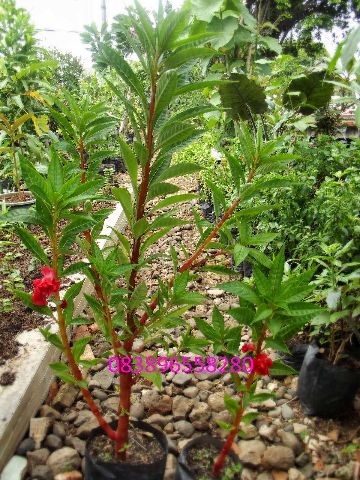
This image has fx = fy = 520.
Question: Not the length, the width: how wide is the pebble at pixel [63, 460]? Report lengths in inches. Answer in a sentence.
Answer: The pebble at pixel [63, 460] has a width of 1.8 inches.

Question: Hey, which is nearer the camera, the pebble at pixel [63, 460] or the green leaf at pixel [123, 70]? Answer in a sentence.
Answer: Depth-wise, of the pebble at pixel [63, 460] and the green leaf at pixel [123, 70], the nearer is the green leaf.

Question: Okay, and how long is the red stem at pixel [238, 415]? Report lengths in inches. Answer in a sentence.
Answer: The longest visible dimension of the red stem at pixel [238, 415] is 10.9 inches.

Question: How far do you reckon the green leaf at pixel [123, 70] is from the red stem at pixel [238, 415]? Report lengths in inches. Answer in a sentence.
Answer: Between the green leaf at pixel [123, 70] and the red stem at pixel [238, 415], the distance is 23.4 inches.

